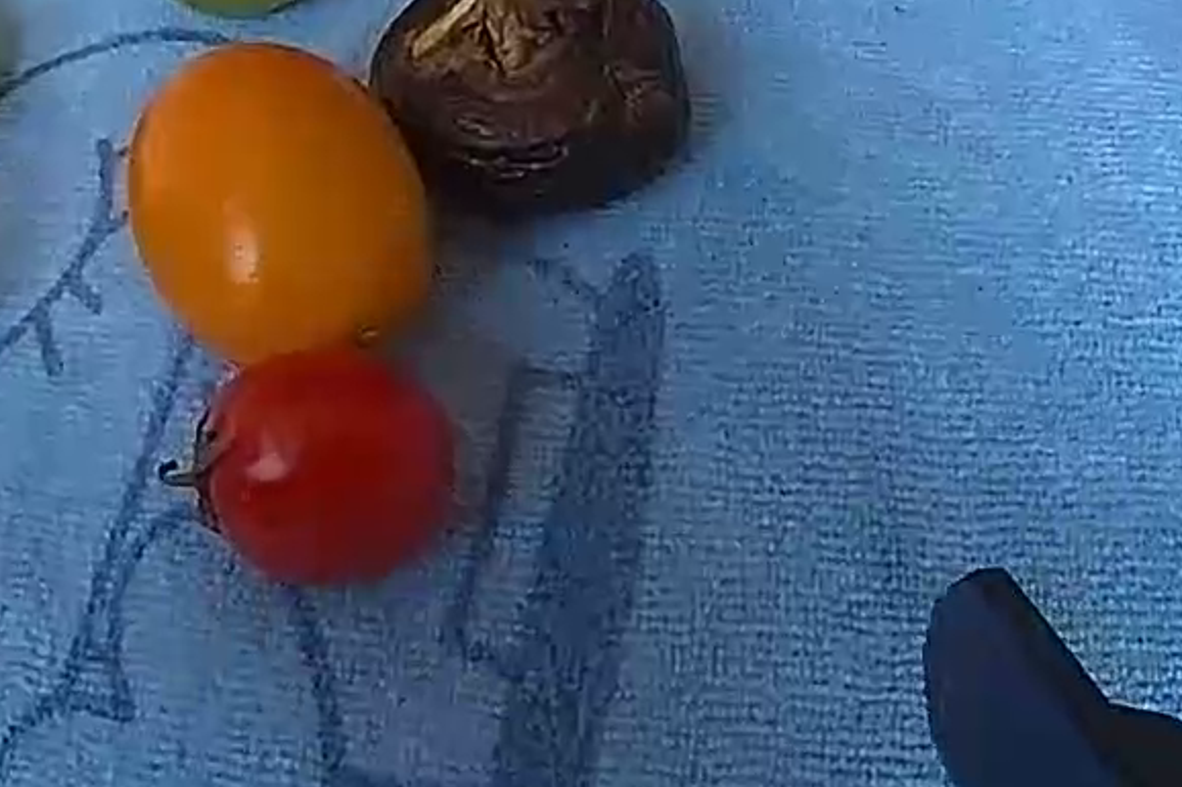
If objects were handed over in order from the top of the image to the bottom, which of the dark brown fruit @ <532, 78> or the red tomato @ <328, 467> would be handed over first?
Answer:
the dark brown fruit
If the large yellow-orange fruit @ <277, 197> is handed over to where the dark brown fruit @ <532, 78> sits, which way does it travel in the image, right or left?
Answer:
right
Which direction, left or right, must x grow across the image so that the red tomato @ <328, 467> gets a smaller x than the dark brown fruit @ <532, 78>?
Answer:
right
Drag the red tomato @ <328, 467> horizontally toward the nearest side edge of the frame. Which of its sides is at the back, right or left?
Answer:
right
